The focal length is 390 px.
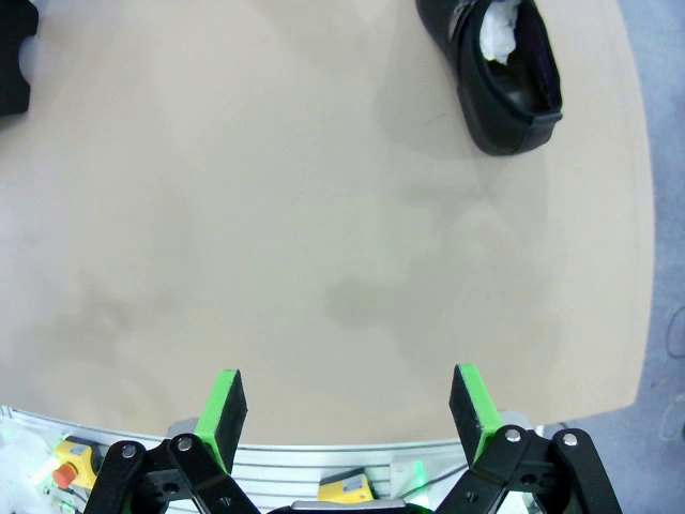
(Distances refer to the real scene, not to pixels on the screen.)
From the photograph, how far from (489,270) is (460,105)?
159 mm

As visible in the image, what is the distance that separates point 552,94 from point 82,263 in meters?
0.485

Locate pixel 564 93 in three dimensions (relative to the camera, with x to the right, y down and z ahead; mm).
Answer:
(229, -175, 327)

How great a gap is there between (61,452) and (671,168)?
2088 millimetres

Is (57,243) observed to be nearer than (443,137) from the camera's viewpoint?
No

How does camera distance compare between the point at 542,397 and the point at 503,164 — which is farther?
the point at 542,397

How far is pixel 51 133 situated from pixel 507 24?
0.499 meters

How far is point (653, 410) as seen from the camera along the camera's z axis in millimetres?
1238

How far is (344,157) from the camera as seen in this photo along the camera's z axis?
0.344m

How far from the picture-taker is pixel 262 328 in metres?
0.363

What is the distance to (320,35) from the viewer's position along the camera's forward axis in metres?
0.331

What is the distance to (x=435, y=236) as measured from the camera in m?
0.348

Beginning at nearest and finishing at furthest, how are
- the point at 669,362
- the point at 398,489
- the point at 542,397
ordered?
the point at 542,397 < the point at 398,489 < the point at 669,362

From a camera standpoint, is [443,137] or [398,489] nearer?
[443,137]

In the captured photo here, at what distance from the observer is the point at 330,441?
1.227 ft

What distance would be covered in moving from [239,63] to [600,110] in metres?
0.379

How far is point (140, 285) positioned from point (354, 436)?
270mm

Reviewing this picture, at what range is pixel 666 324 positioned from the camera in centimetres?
120.2

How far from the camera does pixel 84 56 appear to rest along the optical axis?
1.111 feet

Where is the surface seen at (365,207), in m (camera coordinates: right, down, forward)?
(0.021, -0.051, 0.348)

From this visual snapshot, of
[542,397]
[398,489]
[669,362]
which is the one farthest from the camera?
[669,362]

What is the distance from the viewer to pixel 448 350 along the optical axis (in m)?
0.359

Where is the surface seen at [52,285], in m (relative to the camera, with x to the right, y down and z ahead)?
(-0.343, 0.026, 0.369)
